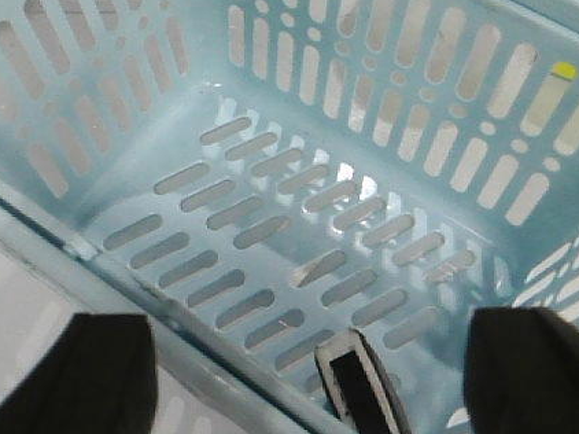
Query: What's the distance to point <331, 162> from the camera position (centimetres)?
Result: about 45.5 cm
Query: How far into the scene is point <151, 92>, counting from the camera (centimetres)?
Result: about 43.5 cm
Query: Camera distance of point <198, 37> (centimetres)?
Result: about 43.6 cm
